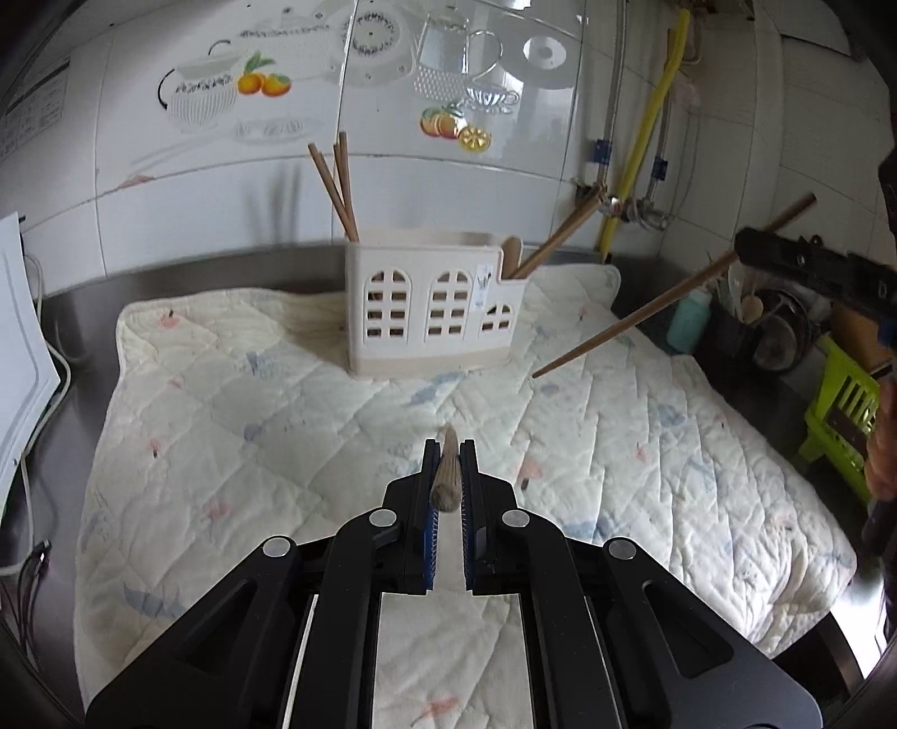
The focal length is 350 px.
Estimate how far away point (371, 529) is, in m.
0.074
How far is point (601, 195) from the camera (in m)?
0.286
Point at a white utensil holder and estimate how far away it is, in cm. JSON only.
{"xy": [421, 314], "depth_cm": 33.6}
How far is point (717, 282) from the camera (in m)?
0.468
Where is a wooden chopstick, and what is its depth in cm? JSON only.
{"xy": [319, 160], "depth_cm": 25.2}
